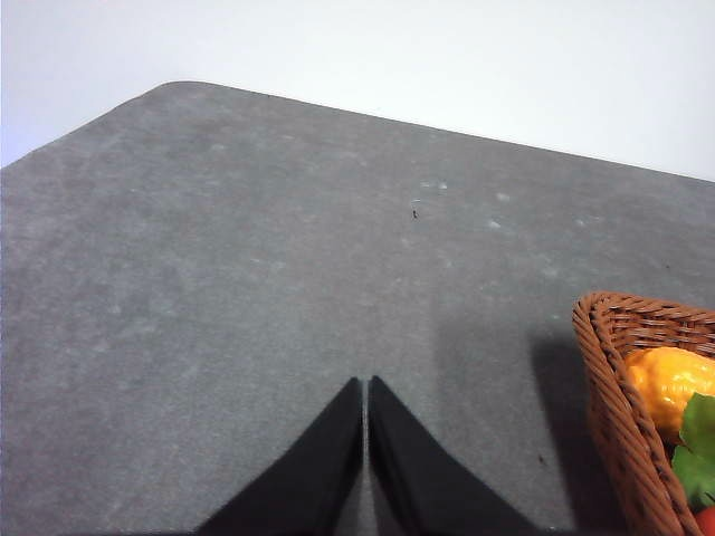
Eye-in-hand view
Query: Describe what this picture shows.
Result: A mostly bare dark grey surface is seen with a gripper's dark fingers at the bottom and, at the right, a brown wicker basket holding an orange item, something leafy green and something red.
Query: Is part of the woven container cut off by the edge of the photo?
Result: Yes, it runs off the right side of the photo.
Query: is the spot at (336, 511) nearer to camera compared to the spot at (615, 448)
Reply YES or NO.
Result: YES.
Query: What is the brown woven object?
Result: It is a wicker basket.
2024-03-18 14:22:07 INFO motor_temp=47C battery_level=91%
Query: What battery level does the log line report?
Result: The log line reports a battery level of 91%.
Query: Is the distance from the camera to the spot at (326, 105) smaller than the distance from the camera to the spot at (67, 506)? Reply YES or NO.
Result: NO.
